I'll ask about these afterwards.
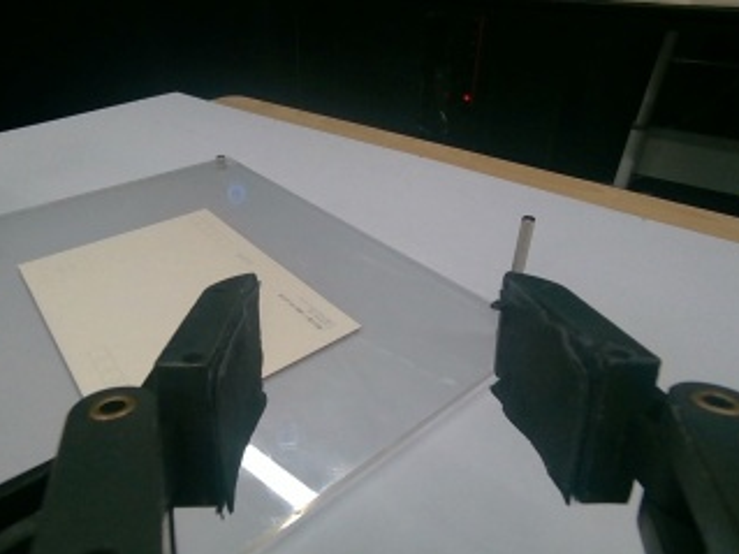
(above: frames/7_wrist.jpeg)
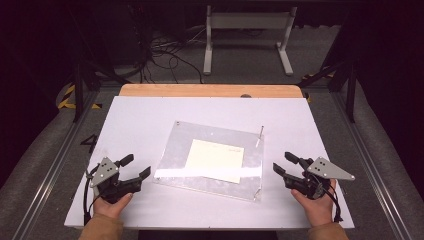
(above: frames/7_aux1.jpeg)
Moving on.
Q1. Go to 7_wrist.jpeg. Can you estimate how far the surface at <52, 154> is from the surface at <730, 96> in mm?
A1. 1882

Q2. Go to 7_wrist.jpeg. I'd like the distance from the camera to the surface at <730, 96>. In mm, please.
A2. 1623

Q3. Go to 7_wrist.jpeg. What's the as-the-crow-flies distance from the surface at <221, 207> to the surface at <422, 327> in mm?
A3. 198

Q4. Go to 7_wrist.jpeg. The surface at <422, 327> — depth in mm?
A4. 277

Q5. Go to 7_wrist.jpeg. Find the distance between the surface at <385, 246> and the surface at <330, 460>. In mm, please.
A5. 175

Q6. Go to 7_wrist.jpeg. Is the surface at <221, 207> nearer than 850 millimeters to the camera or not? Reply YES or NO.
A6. YES

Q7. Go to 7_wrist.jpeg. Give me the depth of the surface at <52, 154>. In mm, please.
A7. 465

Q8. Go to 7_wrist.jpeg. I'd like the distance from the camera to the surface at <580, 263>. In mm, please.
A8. 343

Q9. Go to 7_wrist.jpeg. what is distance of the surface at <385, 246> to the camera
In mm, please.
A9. 348

